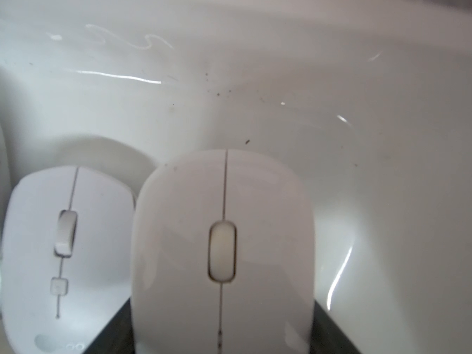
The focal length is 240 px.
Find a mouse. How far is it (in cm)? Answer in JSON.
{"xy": [223, 242], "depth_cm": 6.8}
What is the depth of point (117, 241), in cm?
9.6
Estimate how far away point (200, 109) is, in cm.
10.0
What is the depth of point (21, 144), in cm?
10.4
